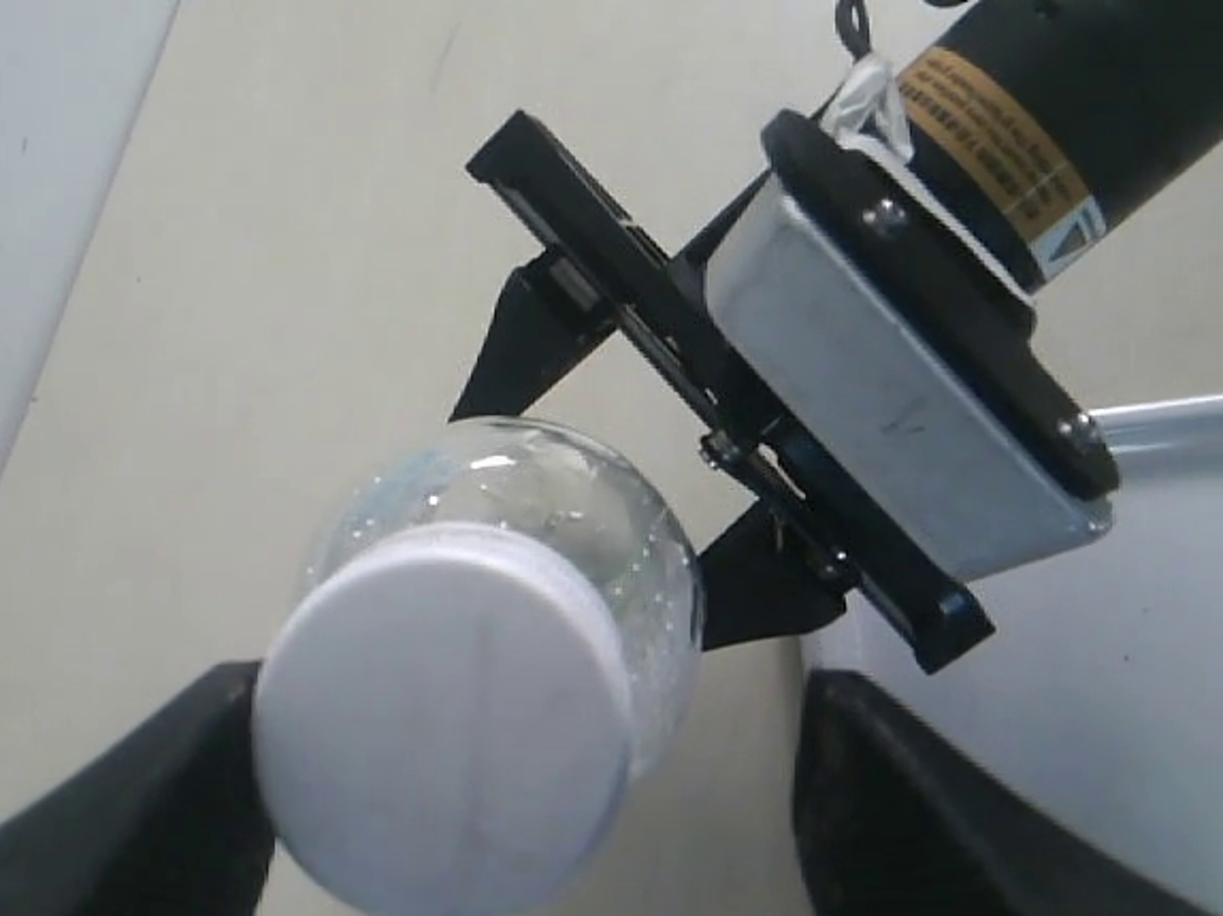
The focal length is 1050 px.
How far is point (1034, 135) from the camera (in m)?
0.20
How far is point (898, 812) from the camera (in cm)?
9.2
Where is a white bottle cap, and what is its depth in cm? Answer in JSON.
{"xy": [444, 708], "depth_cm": 10.1}
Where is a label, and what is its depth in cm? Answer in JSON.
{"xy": [959, 105], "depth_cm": 20.9}
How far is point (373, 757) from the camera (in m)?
0.10
